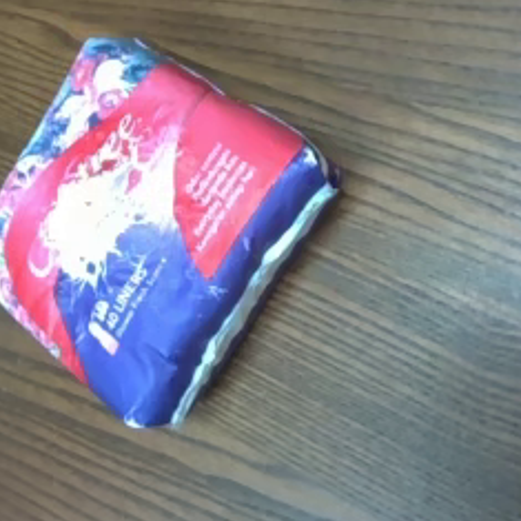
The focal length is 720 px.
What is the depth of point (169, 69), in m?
0.306
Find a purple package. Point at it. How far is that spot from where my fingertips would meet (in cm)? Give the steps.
Where the fingertips would meet: pixel (187, 422), depth ~ 9.5 cm
Purple package: pixel (162, 198), depth ~ 28.4 cm
Forward = object depth - fingertip depth = 28.4 - 9.5 = 18.9 cm
Right of the fingertips ~ -1.0 cm
Down from the fingertips ~ -1.9 cm
Straight-line distance = sqrt(forward**2 + right**2 + down**2) = sqrt(18.9**2 + (-1.0)**2 + (-1.9)**2) = 19.0 cm
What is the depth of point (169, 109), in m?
0.292
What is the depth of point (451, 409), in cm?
27.5
